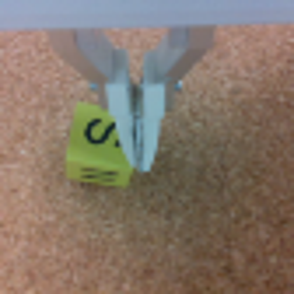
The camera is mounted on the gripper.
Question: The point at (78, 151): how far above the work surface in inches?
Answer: It's 1.8 inches up.

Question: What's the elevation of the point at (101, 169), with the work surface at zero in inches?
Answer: It's 1.4 inches up.

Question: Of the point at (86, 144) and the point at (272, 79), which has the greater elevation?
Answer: The point at (86, 144) is higher.

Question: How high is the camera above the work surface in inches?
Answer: It's 8.1 inches up.

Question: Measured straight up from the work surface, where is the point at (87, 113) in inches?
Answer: It's 2.0 inches up.

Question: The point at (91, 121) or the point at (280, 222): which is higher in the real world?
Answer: The point at (91, 121) is higher.

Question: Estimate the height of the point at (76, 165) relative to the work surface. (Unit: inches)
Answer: It's 1.4 inches up.

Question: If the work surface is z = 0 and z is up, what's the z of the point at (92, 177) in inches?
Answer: It's 0.7 inches up.

